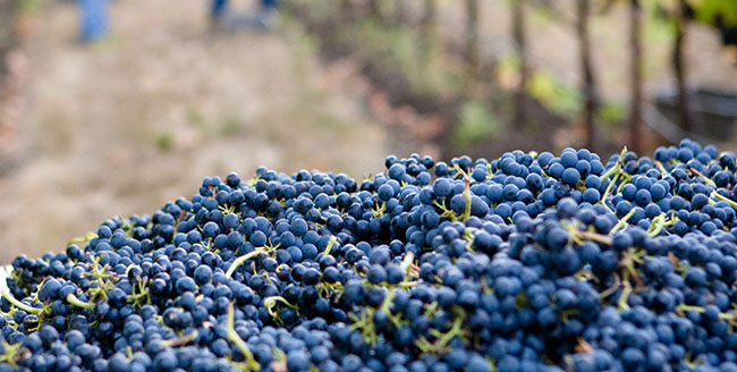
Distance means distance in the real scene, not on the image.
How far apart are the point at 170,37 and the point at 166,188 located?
4.44 meters

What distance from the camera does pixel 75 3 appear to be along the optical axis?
437 inches

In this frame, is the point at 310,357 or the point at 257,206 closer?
the point at 310,357

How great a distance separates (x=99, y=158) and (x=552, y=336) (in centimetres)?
521

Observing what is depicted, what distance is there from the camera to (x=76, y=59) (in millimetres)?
8513

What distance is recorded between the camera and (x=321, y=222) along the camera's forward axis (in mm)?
1437

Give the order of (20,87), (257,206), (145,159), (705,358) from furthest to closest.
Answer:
(20,87) > (145,159) > (257,206) > (705,358)

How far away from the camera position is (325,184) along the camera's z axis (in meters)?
1.53

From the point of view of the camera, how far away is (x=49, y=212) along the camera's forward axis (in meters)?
5.01

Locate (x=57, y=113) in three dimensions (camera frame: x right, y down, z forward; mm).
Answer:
(-2394, -550, 6805)

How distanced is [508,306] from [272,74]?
276 inches

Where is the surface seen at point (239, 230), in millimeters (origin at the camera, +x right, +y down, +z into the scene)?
(-205, 71, 1438)

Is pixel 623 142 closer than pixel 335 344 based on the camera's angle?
No

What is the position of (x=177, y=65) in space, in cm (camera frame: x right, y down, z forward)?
(-175, -111, 819)

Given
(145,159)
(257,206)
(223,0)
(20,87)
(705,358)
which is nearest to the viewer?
(705,358)

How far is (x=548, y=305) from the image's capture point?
1.13m

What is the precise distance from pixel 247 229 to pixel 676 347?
2.11 ft

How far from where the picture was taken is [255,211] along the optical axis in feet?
4.87

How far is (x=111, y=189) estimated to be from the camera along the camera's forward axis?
5350mm

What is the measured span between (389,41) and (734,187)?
6965mm

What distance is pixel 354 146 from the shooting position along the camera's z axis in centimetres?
601

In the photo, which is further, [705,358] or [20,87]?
[20,87]

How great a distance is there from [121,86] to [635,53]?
4.30m
